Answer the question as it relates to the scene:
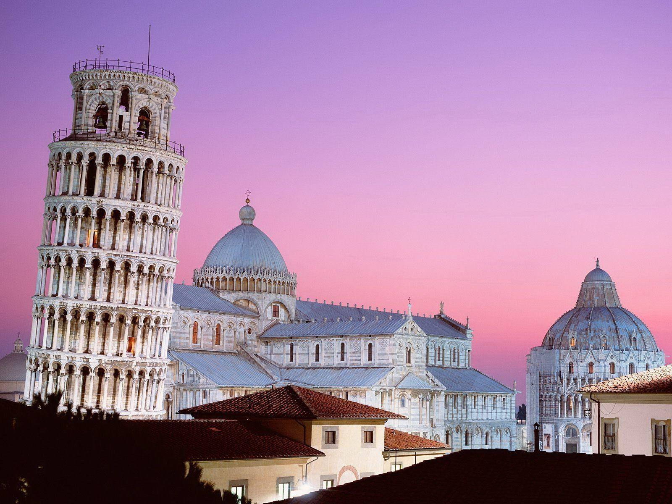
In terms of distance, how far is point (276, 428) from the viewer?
38781 mm

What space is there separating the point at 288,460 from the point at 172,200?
33.7 meters

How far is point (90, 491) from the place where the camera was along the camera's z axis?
1820cm

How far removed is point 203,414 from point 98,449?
24.0 meters

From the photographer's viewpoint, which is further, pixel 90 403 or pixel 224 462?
pixel 90 403

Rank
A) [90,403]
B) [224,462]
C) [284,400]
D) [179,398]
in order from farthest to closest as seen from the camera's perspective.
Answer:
[179,398]
[90,403]
[284,400]
[224,462]

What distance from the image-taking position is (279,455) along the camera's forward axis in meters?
35.0

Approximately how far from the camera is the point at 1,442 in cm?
1855

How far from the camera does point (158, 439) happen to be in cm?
1994

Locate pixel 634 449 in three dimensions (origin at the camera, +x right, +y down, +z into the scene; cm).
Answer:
(1126, 744, 3572)

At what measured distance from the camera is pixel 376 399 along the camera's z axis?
74000 mm

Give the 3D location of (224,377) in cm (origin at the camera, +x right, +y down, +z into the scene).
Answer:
(-871, 983, 7394)

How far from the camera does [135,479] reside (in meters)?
18.6

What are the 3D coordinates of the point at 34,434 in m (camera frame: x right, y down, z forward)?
(-6.03, 3.66, 18.92)

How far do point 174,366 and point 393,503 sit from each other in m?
51.9

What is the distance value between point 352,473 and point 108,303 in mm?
27294

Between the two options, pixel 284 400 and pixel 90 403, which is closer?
pixel 284 400

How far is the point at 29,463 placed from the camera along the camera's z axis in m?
18.5

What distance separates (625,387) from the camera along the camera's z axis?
121 feet

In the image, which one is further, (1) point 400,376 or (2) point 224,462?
(1) point 400,376

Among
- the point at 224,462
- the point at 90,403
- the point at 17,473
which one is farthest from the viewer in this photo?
the point at 90,403

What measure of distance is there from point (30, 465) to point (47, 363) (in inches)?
1750

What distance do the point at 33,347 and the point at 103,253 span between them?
25.4ft
